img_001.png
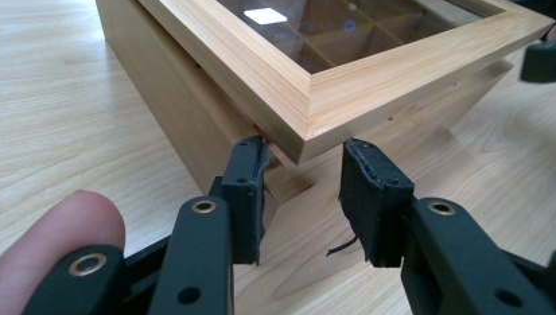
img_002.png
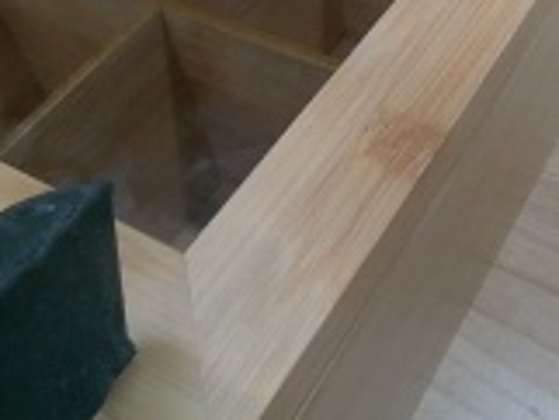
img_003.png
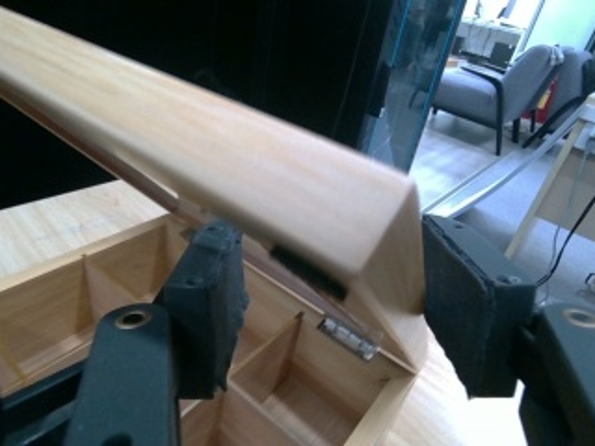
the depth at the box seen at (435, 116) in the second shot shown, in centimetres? 11.8 cm
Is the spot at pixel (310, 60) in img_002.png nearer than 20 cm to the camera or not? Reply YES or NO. YES
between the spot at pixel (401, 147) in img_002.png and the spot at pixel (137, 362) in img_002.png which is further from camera the spot at pixel (401, 147) in img_002.png
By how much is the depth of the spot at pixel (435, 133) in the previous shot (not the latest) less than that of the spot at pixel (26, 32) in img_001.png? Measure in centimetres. 11.7 cm
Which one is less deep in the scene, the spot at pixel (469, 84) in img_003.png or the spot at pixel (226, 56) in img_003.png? the spot at pixel (226, 56) in img_003.png
